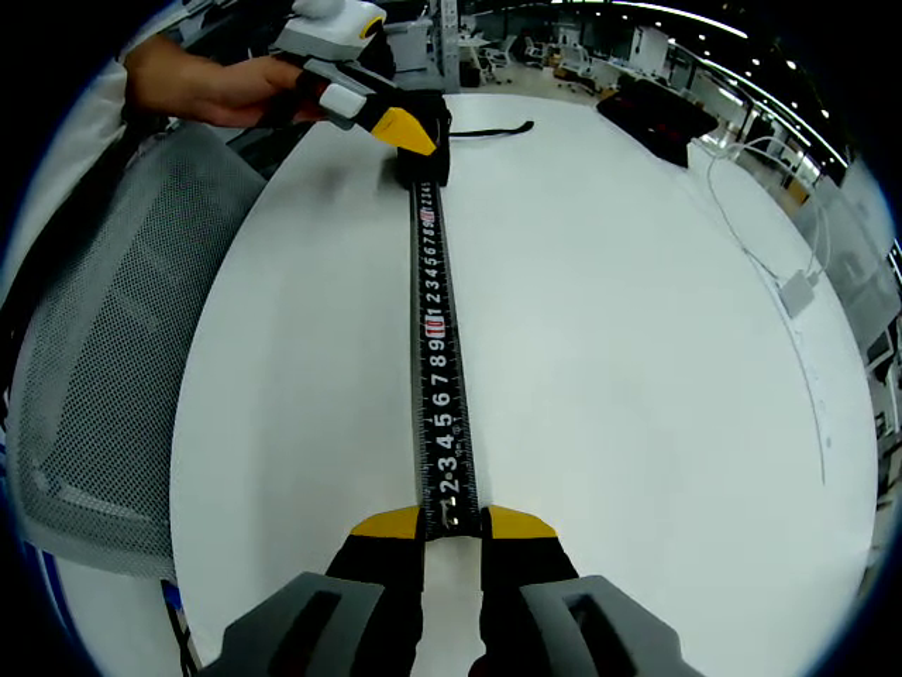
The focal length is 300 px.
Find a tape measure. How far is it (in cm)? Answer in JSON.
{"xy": [440, 395], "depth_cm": 13.4}
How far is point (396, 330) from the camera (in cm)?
17.1
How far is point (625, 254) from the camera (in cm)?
19.7
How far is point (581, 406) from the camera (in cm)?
14.9
